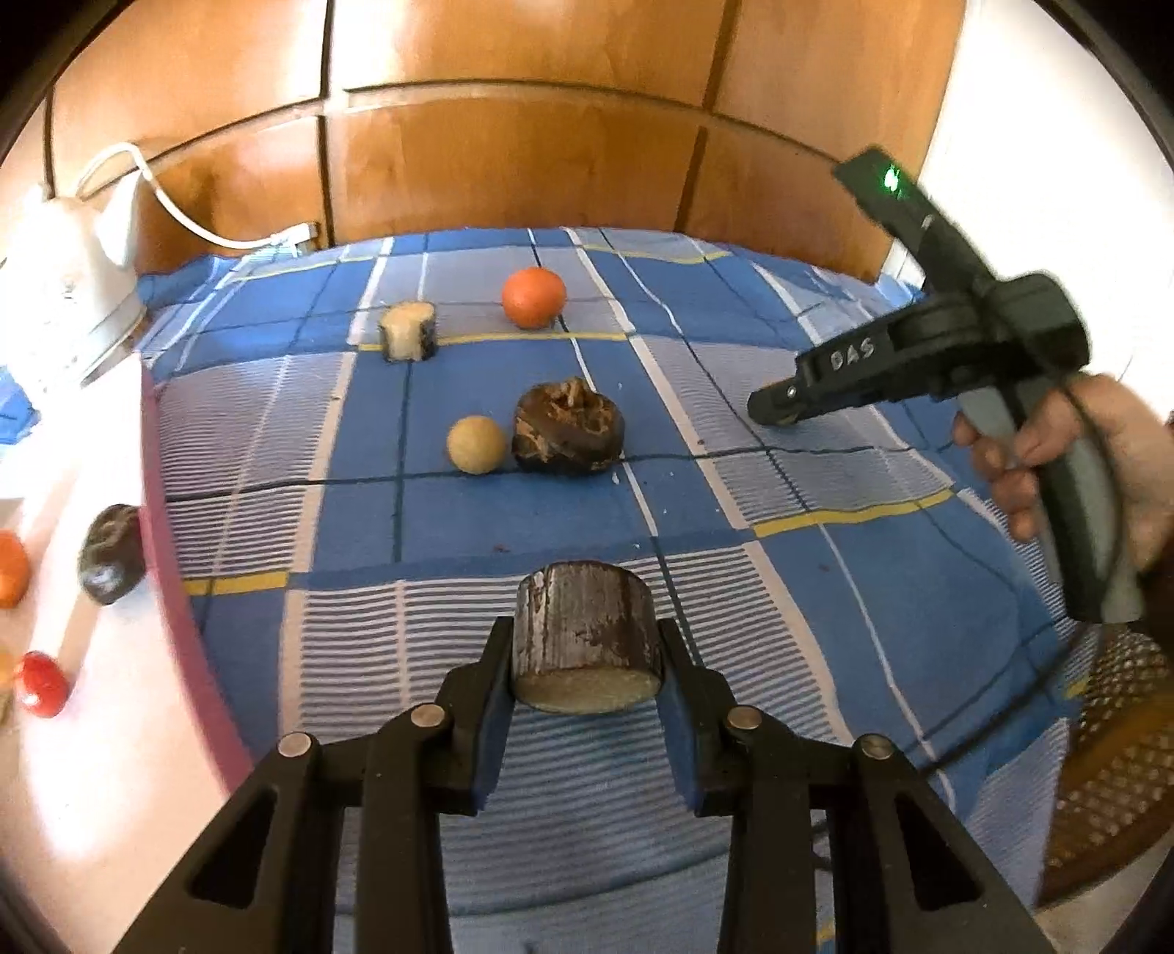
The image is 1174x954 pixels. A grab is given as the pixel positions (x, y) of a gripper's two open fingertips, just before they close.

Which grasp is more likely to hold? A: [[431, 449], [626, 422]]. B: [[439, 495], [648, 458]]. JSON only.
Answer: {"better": "A", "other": "slips"}

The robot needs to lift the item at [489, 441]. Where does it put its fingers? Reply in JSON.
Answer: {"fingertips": [[529, 385], [550, 506]]}

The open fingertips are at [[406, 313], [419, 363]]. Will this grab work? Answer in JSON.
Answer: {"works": true}

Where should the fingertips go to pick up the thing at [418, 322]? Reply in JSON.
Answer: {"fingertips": [[362, 343], [455, 329]]}

